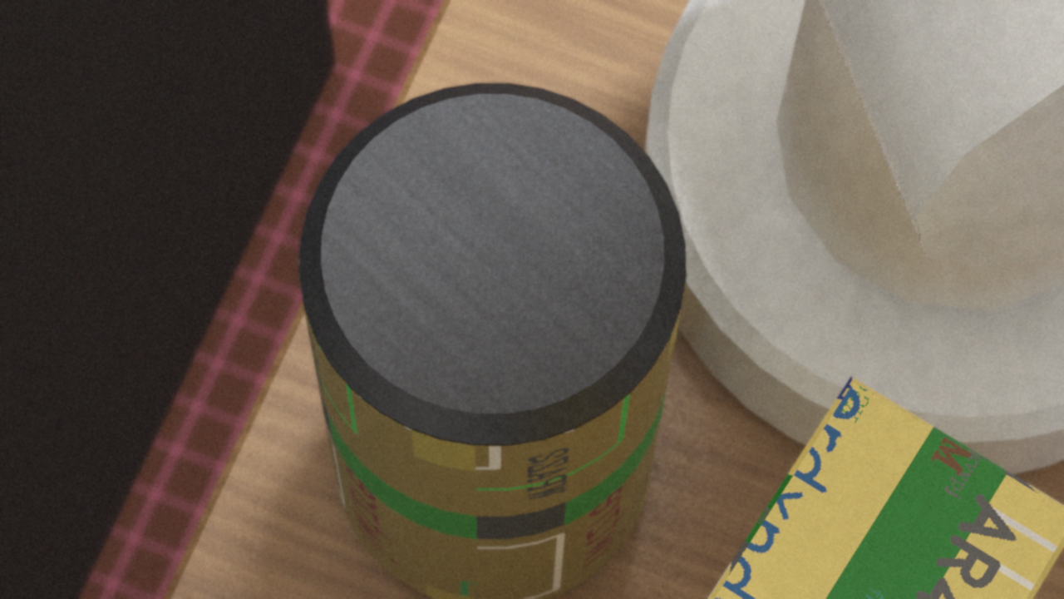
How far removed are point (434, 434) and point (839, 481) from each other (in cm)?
9.6

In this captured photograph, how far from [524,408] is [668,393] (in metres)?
0.133

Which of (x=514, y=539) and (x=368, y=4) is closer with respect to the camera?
(x=514, y=539)

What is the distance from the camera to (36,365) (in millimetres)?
1156

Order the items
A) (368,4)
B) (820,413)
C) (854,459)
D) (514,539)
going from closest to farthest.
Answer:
1. (854,459)
2. (514,539)
3. (820,413)
4. (368,4)

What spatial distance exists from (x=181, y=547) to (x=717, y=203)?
871 millimetres

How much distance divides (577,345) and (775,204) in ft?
0.377

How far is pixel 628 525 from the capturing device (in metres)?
0.555

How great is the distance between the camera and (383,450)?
1.560 ft

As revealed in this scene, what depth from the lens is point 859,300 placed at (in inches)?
21.70

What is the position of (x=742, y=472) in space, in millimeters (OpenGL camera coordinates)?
(44, -36, -575)

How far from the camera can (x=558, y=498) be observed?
0.491 m

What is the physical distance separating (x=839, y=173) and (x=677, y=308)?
0.076 metres

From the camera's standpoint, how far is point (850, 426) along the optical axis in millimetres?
380

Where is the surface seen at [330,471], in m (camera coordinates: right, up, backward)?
(-0.042, -0.036, -0.574)

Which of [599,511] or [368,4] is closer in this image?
[599,511]

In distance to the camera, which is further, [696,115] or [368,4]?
[368,4]

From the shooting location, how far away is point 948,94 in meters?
0.411

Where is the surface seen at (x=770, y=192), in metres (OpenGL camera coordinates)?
(0.049, 0.022, -0.559)

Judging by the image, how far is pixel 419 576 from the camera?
1.796 ft

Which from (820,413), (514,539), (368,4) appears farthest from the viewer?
(368,4)

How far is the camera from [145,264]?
1.262m

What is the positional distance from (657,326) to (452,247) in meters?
0.037
